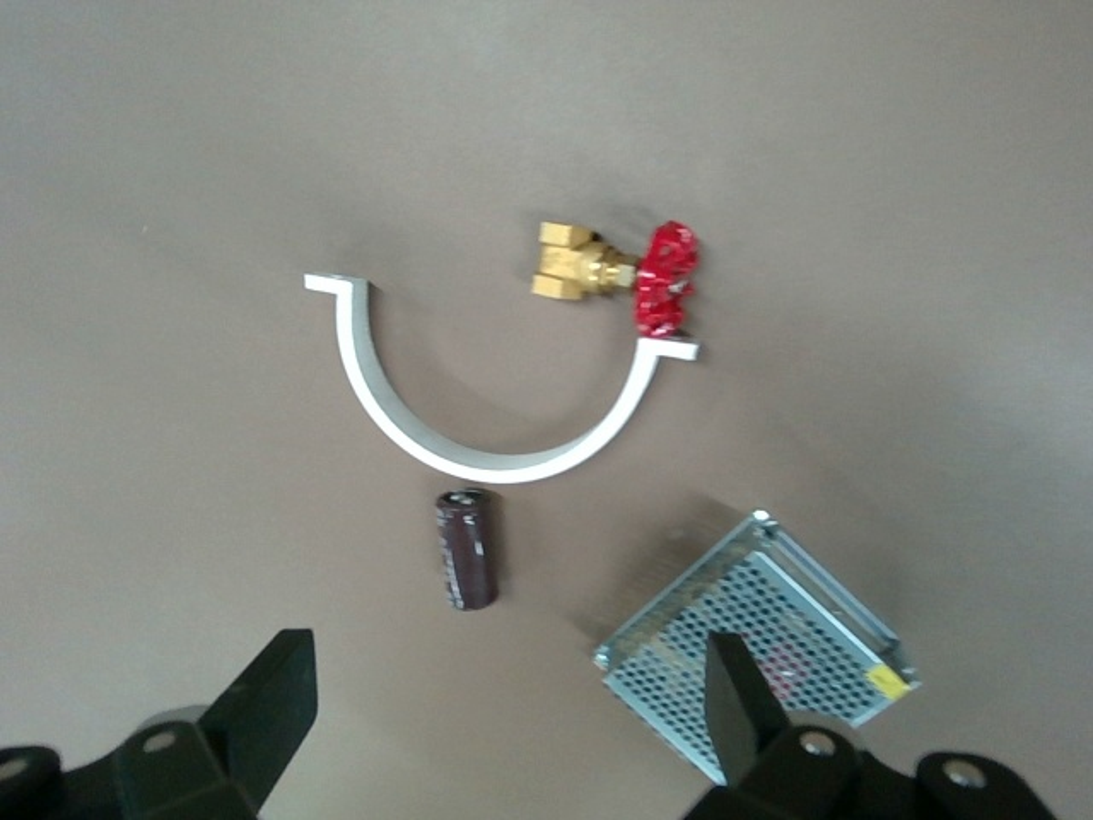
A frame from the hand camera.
Estimate the actual length of the red-handled valve.
(A) 0.02 m (B) 0.05 m (C) 0.01 m (D) 0.10 m
(B) 0.05 m
From this photo, how wide is the dark brown electrolytic capacitor?
(A) 0.01 m (B) 0.03 m
(B) 0.03 m
Next: overall length of the dark brown electrolytic capacitor.
(A) 0.06 m (B) 0.13 m
(A) 0.06 m
